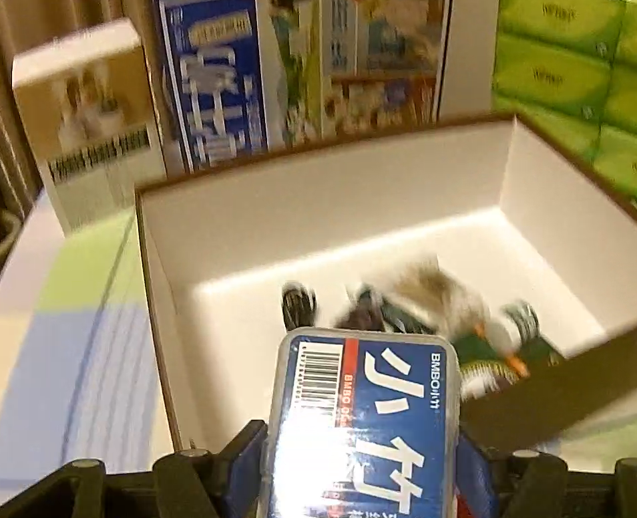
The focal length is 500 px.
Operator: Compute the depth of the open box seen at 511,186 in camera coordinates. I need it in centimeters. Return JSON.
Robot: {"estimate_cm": 47.4}
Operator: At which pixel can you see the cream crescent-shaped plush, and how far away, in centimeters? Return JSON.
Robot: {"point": null, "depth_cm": null}
